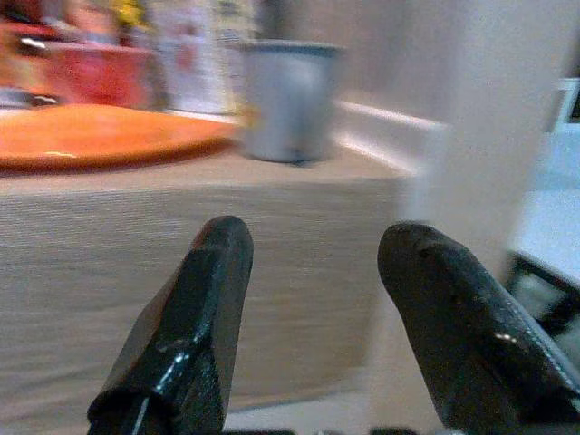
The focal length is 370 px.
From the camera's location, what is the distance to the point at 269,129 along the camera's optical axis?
26.4 cm

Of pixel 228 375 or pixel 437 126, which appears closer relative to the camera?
pixel 228 375

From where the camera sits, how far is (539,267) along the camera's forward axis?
0.325 meters

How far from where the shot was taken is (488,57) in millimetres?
231

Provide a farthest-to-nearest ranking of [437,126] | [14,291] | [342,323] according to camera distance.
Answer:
[342,323]
[437,126]
[14,291]

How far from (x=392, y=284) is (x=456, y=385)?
0.108 ft

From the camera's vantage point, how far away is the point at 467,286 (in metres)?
0.066

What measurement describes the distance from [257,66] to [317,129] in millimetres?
59

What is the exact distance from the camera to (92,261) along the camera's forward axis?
0.217m

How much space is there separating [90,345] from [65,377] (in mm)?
34

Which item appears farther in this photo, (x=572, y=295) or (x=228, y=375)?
(x=572, y=295)

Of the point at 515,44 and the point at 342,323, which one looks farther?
the point at 342,323

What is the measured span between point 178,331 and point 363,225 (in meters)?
0.214

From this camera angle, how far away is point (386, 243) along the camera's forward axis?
0.100 metres

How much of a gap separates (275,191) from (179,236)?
0.213 ft

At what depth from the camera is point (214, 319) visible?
0.061 m

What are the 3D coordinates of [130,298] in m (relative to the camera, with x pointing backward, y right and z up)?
(-0.236, -0.103, -0.055)

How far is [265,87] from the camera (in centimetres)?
25.6

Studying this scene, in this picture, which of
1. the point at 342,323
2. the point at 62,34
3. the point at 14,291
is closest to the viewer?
the point at 14,291

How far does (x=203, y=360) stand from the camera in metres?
0.058

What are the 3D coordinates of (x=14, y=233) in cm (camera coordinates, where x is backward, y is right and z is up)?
(-19.9, -14.9, -1.1)

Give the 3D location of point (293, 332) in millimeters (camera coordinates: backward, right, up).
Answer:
(-287, 3, -93)

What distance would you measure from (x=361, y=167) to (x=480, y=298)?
21.9 centimetres
